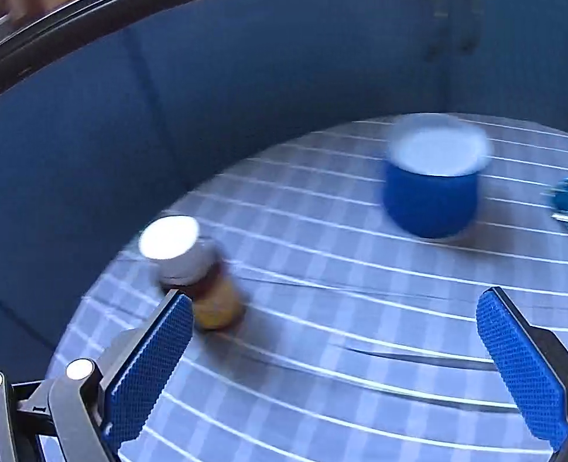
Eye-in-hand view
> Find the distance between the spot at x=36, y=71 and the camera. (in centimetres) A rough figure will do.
27 centimetres
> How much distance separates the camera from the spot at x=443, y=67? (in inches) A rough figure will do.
17 inches
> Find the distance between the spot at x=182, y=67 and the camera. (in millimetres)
332 millimetres
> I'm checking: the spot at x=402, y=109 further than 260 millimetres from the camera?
Yes
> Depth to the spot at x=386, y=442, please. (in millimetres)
156 millimetres
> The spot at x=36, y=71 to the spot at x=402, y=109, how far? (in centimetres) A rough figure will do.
46 centimetres
